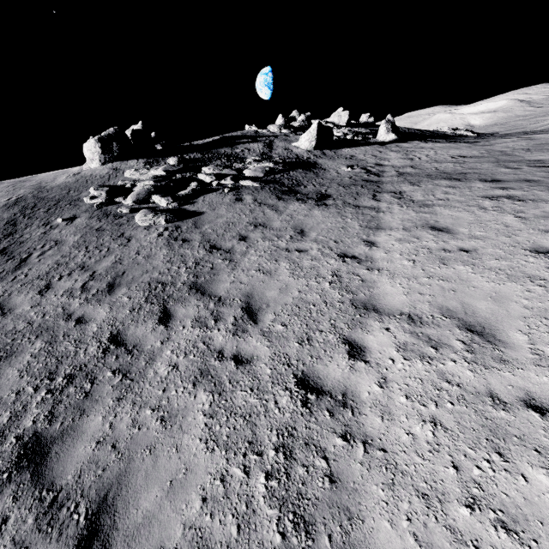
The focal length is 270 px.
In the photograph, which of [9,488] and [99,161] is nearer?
[9,488]

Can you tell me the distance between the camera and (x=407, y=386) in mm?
3918

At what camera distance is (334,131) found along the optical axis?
92.2 feet

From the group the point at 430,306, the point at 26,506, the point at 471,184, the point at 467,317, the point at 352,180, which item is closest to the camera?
the point at 26,506

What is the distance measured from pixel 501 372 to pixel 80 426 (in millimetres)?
6159

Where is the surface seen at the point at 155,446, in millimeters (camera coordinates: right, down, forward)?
(-1637, 2369, 3781)

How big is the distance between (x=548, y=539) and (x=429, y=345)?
2.33 metres

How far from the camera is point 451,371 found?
13.0 feet

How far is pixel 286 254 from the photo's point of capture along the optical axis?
26.5 feet

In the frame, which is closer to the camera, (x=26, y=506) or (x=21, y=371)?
(x=26, y=506)

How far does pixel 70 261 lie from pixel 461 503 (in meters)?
10.8

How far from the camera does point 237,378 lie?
456 centimetres

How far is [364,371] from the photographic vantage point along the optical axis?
170 inches

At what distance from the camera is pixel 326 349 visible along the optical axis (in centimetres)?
480

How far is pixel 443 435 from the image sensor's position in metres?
3.28

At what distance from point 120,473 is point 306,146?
73.3 feet

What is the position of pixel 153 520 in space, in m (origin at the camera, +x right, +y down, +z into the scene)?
(-1.34, 2.74, 3.06)

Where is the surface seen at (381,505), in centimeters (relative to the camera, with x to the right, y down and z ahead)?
(112, 242, 287)

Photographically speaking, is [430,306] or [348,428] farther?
[430,306]

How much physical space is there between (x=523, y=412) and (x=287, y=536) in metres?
3.06

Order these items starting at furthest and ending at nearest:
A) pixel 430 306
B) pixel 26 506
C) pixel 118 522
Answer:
pixel 430 306
pixel 26 506
pixel 118 522

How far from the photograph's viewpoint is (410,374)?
13.3 ft

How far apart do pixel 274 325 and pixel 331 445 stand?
96.8 inches
